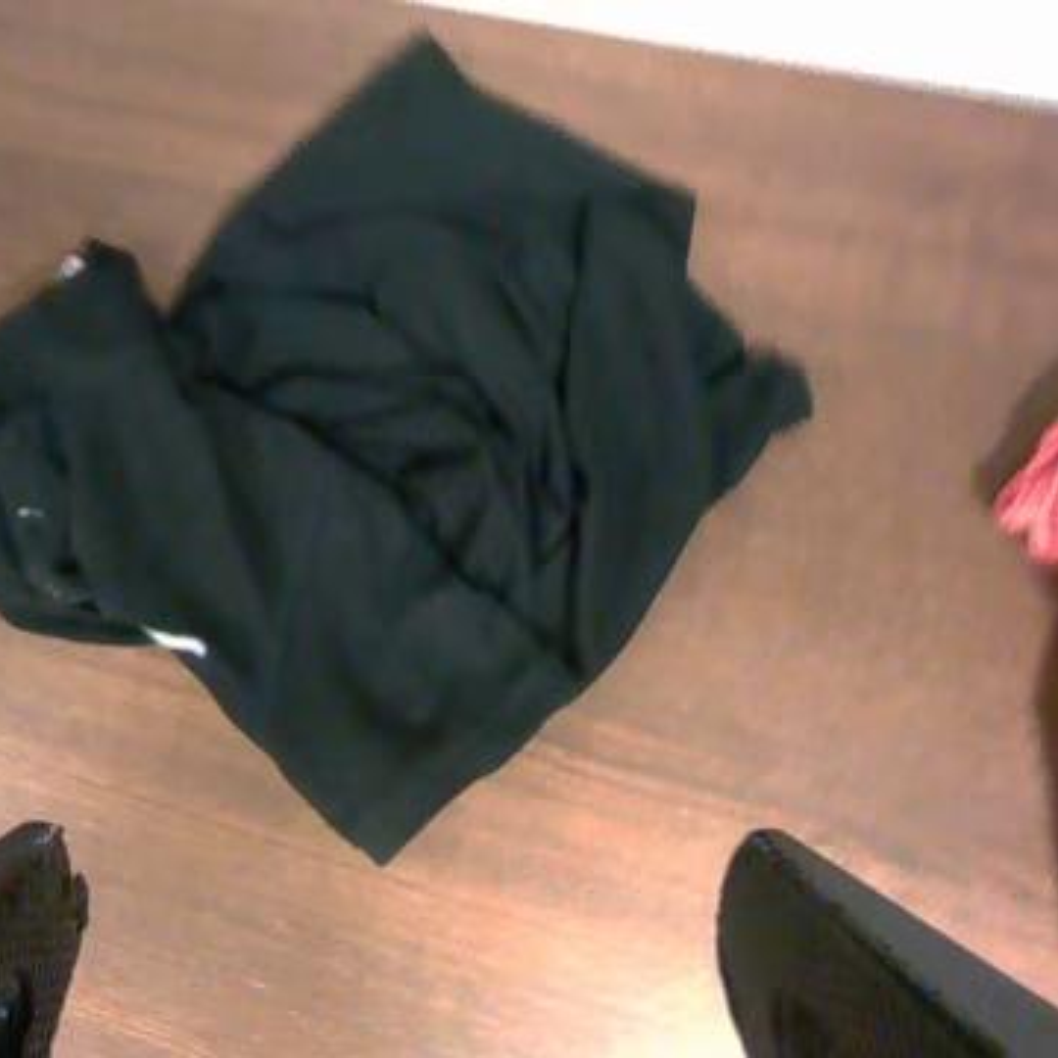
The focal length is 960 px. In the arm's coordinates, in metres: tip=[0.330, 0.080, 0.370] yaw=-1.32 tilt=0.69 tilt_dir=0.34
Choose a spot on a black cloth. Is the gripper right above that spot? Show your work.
Black cloth: pixel (362, 471)
Spot straight below the gripper: (456, 803)
Error right in the picture ~ -0.046 m
Error up in the picture ~ 0.160 m
Picture right, in the arm's axes = (cos(yaw), sin(yaw)) = (cos(-1.32), sin(-1.32)) = (0.248, -0.969)
Picture up, in the arm's axes = (-sin(yaw), cos(yaw)) = (0.969, 0.248)
Move = error right * picture right + error up * picture up = -0.046 * (0.248, -0.969) + 0.160 * (0.969, 0.248) = (0.144, 0.084) m
Goal = tip + move = (0.330, 0.080) + (0.144, 0.084) = (0.474, 0.164) m
Distance to move = sqrt(0.144**2 + 0.084**2) = 0.167 m
Lined up (within 0.02 m)? 0.167 >= 0.02, so no
